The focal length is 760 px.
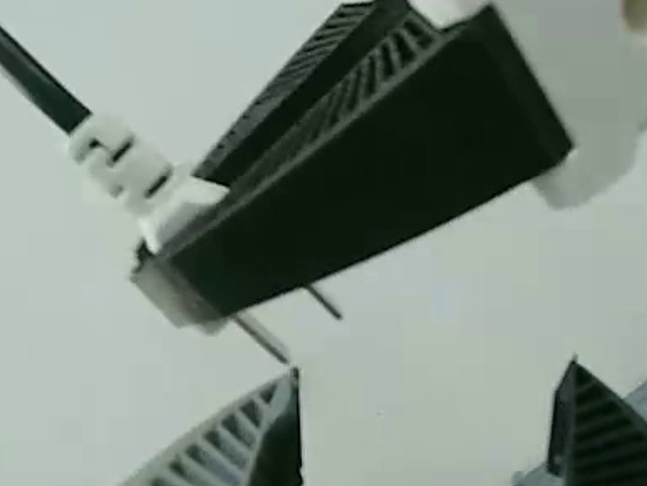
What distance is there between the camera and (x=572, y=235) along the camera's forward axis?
743 mm

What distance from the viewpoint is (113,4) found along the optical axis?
1.968 feet

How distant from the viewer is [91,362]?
21.90 inches

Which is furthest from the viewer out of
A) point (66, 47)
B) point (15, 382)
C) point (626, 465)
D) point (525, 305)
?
point (525, 305)

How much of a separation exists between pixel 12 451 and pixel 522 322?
44.5 centimetres

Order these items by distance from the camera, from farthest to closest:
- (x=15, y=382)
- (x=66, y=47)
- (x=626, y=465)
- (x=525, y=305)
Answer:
(x=525, y=305) > (x=66, y=47) > (x=15, y=382) > (x=626, y=465)

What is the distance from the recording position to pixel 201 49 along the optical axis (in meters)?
0.626

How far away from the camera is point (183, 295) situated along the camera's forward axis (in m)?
0.117

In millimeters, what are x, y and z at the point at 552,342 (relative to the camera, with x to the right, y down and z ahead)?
(223, 97, 722)

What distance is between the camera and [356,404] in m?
0.631

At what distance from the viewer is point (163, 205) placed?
0.397 ft

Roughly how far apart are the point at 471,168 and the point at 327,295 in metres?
0.541

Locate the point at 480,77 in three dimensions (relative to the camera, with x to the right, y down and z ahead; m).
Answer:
(0.018, -0.019, 0.088)

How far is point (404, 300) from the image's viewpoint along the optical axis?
2.175 feet

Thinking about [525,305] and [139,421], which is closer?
[139,421]

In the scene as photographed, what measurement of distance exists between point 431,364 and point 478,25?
0.600 m

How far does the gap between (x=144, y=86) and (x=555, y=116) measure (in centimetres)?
54.9

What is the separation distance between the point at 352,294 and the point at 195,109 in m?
0.199

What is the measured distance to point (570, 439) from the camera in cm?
10.3

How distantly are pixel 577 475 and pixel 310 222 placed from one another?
48mm

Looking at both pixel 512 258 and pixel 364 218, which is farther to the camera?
pixel 512 258

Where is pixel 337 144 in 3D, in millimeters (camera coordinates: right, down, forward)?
(2, -12, 96)

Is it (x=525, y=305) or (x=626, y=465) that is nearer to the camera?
(x=626, y=465)
